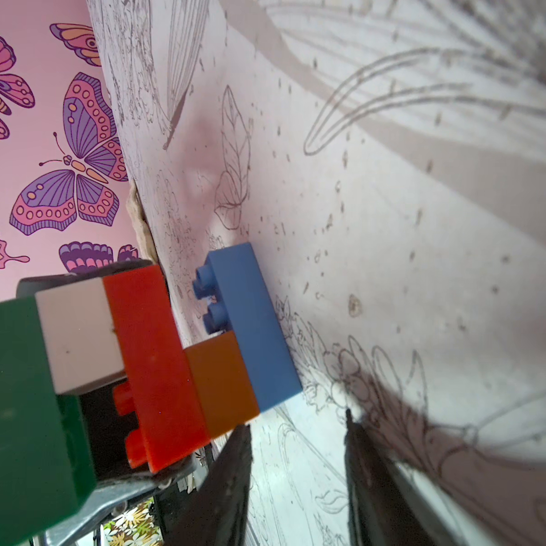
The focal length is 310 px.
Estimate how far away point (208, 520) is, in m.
0.06
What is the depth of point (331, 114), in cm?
7.4
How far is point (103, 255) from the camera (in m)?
0.66
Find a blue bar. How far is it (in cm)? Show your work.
Position in the image: (250, 331)
Endpoints: (215, 250), (271, 406)
Apparent size = √((271 − 215)² + (406 − 250)²) = 166 px
True size ≈ 6.2 cm
Depth = focal length × true size ÷ apparent size = 310 × 6.2 ÷ 166 = 11.6 cm
